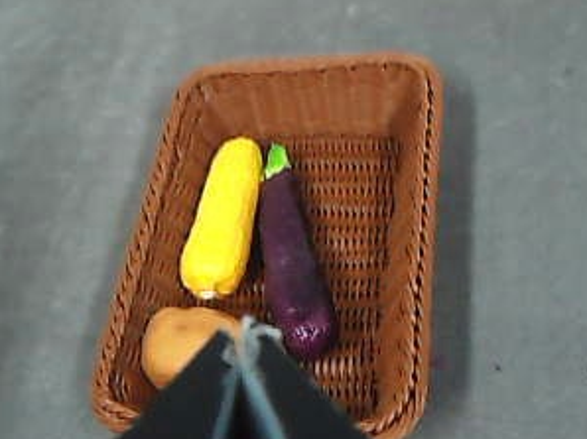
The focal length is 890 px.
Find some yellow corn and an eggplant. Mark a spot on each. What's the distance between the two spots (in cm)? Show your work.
Yellow corn: pixel (219, 245), depth ≈ 56.1 cm
Eggplant: pixel (298, 298), depth ≈ 52.8 cm
Difference in the image plane ≈ 5.6 cm
Depth difference = 56.1 - 52.8 = 3.3 cm
Distance = sqrt(difference in the image plane^2 + depth difference^2) = sqrt(5.6^2 + 3.3^2) = 6.5 cm
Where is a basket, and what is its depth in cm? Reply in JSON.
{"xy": [355, 121], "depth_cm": 64.8}
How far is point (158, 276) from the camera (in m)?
0.567
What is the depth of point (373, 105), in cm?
63.7
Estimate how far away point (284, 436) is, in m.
0.095
